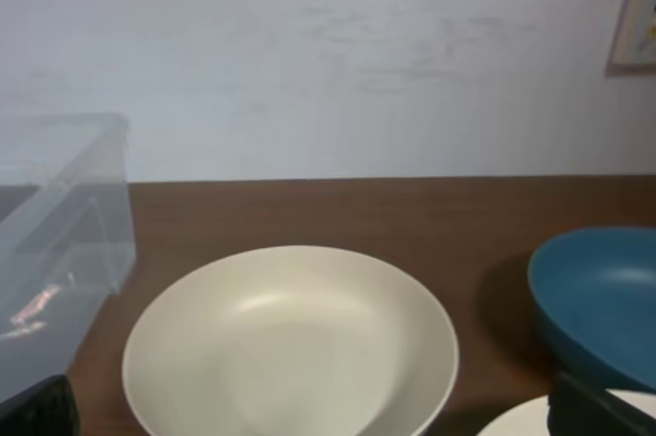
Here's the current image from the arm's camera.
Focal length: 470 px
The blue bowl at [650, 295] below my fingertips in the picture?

No.

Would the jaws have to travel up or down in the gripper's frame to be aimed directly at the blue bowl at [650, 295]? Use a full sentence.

In the gripper's frame, pointing straight at the blue bowl at [650, 295] requires the gripper to move down.

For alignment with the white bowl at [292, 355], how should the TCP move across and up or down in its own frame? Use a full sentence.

To center the white bowl at [292, 355] on the tool axis, the gripper moves 0.8 cm to the left and 15.5 cm down.

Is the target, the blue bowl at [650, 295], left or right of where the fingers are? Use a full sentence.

Compared with the jaws, the blue bowl at [650, 295] is off to the right.

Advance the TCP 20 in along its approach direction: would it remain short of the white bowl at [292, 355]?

no

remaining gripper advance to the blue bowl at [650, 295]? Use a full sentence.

The axial distance from the jaws to the blue bowl at [650, 295] is 25.7 cm.

